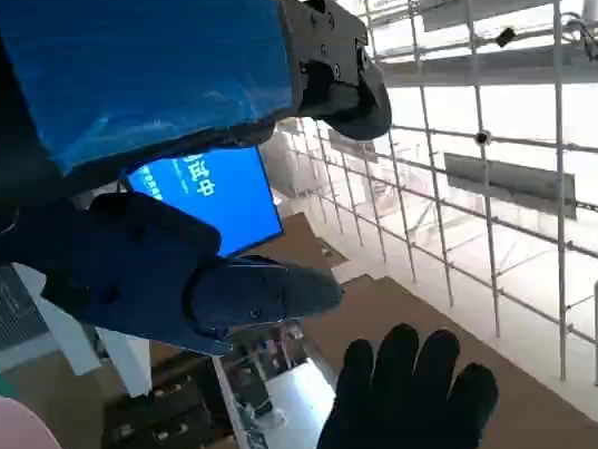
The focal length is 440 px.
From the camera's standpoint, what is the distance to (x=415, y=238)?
162.78 inches

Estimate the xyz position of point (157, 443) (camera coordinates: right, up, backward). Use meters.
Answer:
(-0.819, -1.271, -2.485)

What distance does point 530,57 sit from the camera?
241.0 cm

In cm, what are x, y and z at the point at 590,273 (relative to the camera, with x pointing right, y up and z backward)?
(185.5, -31.2, -272.8)

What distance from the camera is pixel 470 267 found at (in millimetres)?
3559

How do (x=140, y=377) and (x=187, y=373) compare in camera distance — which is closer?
(x=140, y=377)

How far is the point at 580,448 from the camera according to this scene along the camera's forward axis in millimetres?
2044

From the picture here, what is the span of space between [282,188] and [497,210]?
3243 millimetres

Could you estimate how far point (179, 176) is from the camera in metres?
1.08

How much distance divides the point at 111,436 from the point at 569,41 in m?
3.31

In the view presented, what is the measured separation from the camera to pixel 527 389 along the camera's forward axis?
241.3cm

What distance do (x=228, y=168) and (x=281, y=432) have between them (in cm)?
238.7

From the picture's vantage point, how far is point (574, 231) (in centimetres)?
274.8

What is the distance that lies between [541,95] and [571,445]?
192.0 centimetres

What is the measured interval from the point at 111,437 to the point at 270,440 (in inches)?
38.93

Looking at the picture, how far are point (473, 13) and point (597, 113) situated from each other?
943 millimetres

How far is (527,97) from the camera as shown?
8.813 ft

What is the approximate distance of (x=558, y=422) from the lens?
2189 mm

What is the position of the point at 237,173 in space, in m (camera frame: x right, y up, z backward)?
(-0.159, 0.132, -1.141)
